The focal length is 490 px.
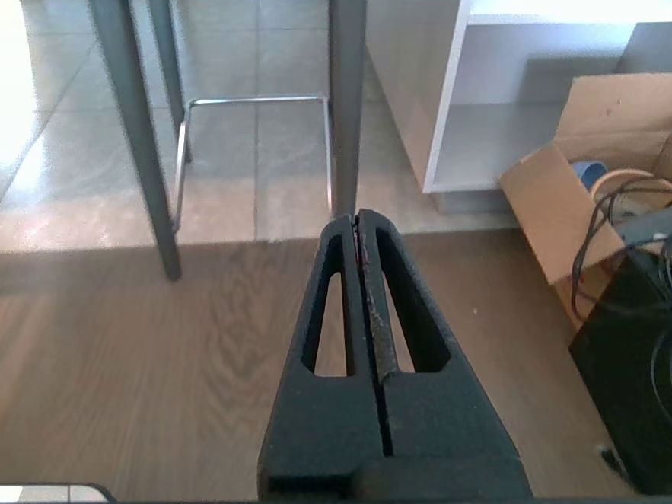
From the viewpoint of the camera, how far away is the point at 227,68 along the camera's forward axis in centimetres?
161.8

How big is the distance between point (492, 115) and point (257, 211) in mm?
611

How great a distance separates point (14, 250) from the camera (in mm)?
994

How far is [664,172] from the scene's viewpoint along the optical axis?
982 mm

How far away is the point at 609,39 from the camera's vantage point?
115.7 centimetres

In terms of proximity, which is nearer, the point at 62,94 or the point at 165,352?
the point at 165,352

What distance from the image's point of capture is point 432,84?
0.90 metres

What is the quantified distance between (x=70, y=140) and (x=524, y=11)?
1.13 metres

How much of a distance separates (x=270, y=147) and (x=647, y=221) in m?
0.86

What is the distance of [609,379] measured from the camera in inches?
30.07

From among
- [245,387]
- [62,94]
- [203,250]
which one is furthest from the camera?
[62,94]

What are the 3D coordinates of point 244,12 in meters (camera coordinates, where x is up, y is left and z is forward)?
(0.973, 0.372, 1.970)

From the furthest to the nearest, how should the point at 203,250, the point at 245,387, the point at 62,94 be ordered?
the point at 62,94 → the point at 203,250 → the point at 245,387

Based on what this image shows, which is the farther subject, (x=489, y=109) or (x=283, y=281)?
(x=489, y=109)

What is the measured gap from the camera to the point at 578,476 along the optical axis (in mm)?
725

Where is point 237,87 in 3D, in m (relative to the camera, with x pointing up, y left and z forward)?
(0.516, 0.308, 1.525)

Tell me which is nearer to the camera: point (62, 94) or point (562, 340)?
point (562, 340)

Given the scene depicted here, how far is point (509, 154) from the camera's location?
107.5 cm

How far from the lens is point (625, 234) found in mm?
794

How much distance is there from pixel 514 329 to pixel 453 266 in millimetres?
174

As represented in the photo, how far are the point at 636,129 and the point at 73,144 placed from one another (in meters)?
1.31

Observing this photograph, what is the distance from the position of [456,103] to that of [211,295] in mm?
765

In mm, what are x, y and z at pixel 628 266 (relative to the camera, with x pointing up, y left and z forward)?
(-20, -418, 714)
